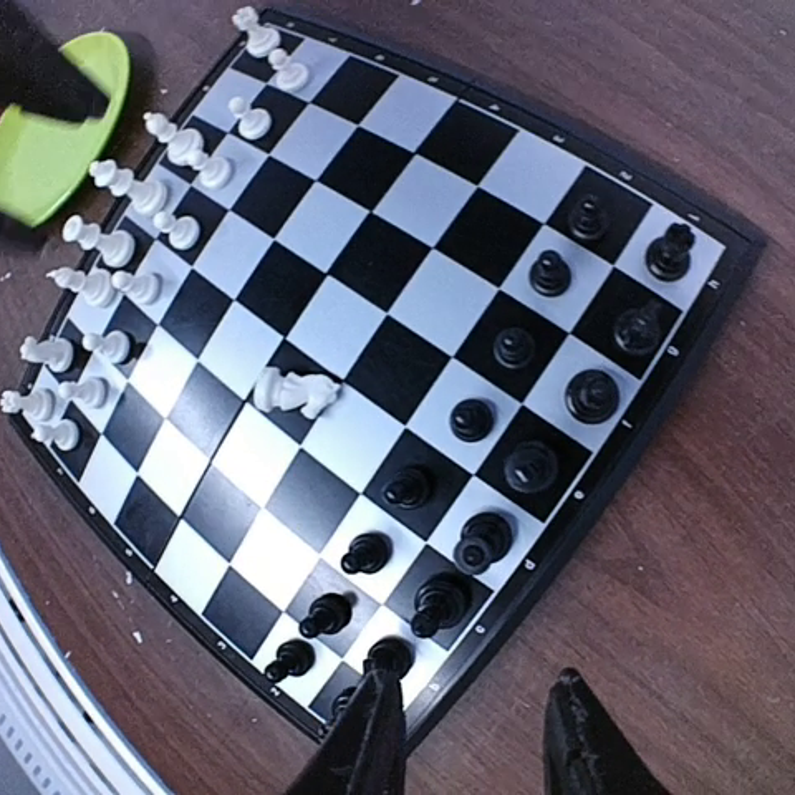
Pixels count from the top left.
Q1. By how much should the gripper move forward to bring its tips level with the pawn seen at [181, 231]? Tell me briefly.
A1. 17.9 centimeters forward.

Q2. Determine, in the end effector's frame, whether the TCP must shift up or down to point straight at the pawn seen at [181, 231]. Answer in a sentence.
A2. To aim directly at the pawn seen at [181, 231], the end effector must shift, in its own frame, up.

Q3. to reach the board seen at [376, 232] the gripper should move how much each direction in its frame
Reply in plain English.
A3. About 3.8 centimeters to the left, 5.8 centimeters up and 16.7 centimeters forward.

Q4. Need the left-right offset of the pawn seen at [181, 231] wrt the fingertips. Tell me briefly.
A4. Something like 13.3 centimeters to the left.

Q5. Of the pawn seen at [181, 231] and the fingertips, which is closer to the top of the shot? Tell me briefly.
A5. The pawn seen at [181, 231] is nearer the top of the shot than the fingertips.

